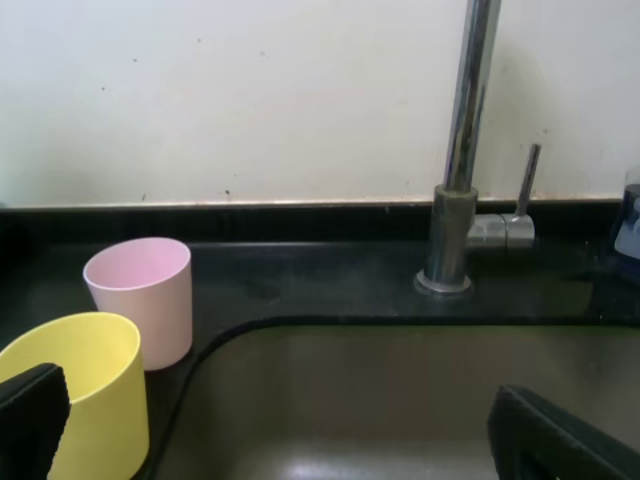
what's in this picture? a kitchen sink set in a black counter with a metal tap behind it, a pink cup and a yellow cup on the left, and dark gripper fingers at the lower edges.
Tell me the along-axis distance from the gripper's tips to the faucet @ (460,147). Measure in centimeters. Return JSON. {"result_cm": 30.3}
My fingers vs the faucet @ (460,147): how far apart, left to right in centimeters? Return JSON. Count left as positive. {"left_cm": -15.1}
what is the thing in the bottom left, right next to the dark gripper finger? it's a yellow cup.
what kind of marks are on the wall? small dark specks
